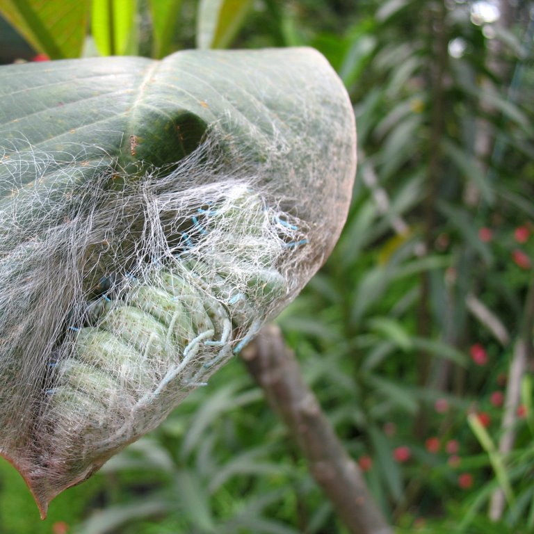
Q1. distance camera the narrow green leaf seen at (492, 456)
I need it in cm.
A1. 62.5

